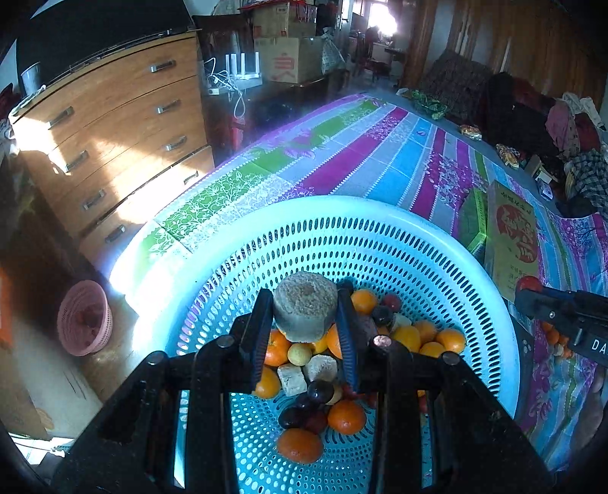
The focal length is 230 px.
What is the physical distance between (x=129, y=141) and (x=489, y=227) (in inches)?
42.54

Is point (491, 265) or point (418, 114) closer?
point (491, 265)

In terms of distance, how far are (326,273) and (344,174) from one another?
0.257 meters

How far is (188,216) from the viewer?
13.58 inches

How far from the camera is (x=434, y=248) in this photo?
243mm

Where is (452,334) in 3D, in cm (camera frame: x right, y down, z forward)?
(17.3, 10.7, 21.0)

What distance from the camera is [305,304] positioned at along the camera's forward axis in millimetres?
105

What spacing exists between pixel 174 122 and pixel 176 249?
779 millimetres

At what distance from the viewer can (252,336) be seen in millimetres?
81

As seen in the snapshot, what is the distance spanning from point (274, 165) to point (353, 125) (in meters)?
0.337

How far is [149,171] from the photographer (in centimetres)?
79.4

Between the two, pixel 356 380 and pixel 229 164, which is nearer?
pixel 356 380

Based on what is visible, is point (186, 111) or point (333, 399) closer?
point (333, 399)

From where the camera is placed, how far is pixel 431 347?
7.87 inches

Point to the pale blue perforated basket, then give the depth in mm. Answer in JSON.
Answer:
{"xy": [380, 212], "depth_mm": 253}

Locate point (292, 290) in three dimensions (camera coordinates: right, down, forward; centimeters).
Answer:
(-0.4, 2.3, 10.9)

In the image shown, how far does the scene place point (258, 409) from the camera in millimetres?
197

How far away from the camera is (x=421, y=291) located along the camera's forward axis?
0.885 ft
